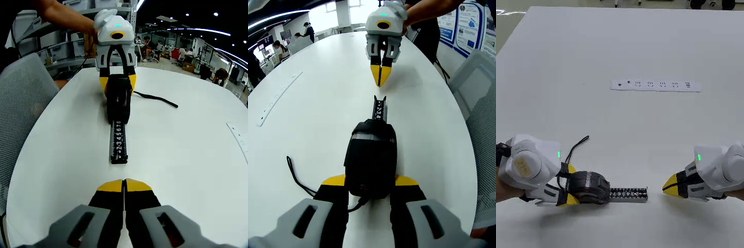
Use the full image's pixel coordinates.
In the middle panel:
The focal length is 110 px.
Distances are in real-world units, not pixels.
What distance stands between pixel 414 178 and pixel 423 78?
0.301 meters

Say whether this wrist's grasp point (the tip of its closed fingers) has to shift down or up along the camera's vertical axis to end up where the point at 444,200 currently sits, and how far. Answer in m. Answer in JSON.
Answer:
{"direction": "down", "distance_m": 0.061}

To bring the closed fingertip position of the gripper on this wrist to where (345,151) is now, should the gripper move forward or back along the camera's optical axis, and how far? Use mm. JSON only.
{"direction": "forward", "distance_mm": 58}

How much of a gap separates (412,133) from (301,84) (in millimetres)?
384

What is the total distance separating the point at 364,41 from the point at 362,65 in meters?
0.542

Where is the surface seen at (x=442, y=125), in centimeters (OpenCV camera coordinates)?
(14.9, 0.2, 19.6)

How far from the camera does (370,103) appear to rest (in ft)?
0.775

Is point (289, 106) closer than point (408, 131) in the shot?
No

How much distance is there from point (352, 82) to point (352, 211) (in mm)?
298

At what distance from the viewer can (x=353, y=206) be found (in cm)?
12.0

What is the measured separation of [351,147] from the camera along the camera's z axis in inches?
3.69

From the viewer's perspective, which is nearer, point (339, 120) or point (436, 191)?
point (436, 191)

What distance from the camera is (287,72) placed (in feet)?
1.415

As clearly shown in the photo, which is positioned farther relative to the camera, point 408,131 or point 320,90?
point 320,90

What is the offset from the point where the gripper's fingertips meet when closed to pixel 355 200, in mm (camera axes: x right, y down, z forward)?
(-30, 47, 12)

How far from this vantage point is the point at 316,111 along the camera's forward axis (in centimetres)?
22.8

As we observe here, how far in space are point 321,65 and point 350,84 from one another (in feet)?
0.843

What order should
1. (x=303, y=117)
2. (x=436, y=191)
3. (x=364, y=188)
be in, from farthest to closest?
1. (x=303, y=117)
2. (x=436, y=191)
3. (x=364, y=188)

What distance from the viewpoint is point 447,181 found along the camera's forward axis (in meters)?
0.131

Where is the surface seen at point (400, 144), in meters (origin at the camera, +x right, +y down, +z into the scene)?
(0.047, 0.035, 0.177)

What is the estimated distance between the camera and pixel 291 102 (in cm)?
25.7

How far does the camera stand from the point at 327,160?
16.2 cm

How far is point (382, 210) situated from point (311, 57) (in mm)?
780

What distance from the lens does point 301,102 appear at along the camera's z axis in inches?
9.93

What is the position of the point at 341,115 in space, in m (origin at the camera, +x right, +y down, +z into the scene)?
(-0.063, -0.019, 0.218)

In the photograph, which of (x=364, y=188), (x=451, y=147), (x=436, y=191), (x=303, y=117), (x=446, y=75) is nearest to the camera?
(x=364, y=188)

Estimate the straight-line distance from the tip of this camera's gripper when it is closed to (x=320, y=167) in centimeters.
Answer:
10.0
